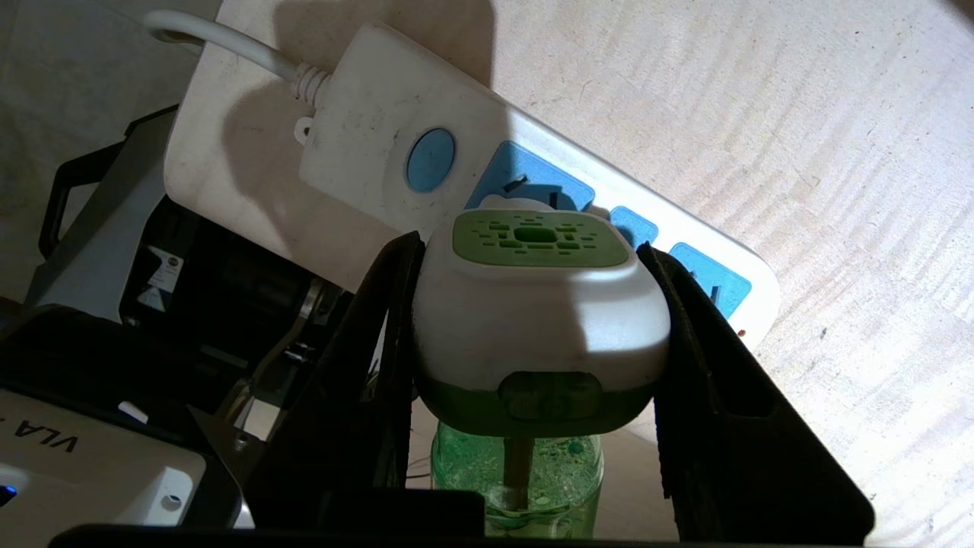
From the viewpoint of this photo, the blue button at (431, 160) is 16 centimetres away.
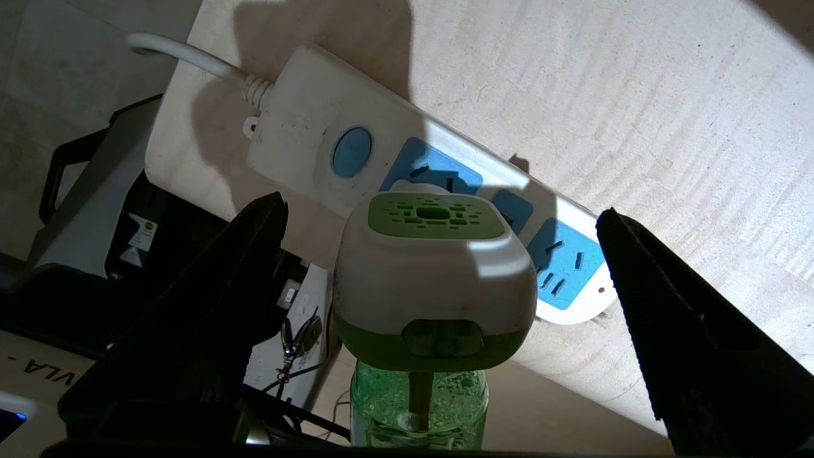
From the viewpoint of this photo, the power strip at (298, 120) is 16 centimetres away.
